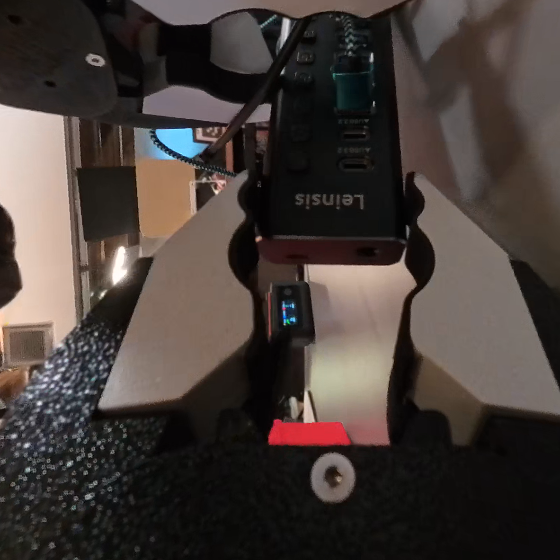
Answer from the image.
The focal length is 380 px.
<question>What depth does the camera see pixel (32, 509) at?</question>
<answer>6.1 cm.</answer>
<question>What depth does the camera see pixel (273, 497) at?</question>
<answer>5.4 cm.</answer>
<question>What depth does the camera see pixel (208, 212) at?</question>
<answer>11.0 cm.</answer>
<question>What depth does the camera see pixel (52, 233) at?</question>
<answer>386.5 cm.</answer>
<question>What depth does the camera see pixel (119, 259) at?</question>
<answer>185.9 cm.</answer>
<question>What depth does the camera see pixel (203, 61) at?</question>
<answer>15.6 cm.</answer>
